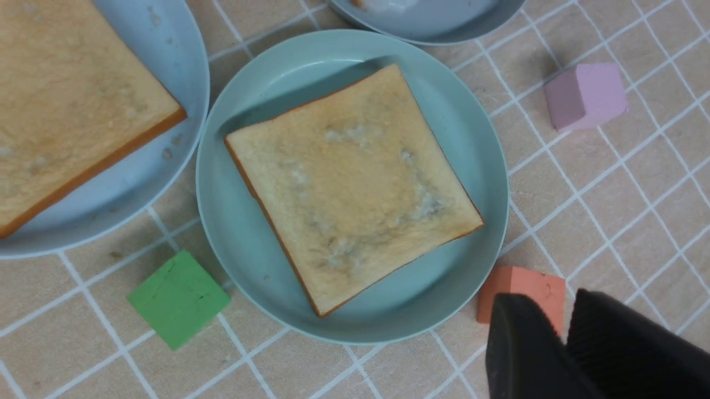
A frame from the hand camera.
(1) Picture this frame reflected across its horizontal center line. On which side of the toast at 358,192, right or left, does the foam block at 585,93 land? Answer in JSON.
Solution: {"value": "right"}
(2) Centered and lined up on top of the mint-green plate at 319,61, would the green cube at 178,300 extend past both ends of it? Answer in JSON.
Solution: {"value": "no"}
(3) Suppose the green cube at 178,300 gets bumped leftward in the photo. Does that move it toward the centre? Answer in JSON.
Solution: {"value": "no"}
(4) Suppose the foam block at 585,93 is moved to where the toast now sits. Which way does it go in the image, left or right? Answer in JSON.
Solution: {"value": "left"}
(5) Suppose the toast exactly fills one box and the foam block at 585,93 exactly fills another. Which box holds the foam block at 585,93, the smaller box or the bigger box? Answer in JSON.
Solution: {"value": "the smaller box"}
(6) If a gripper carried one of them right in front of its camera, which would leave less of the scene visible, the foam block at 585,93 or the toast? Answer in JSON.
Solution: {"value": "the toast"}
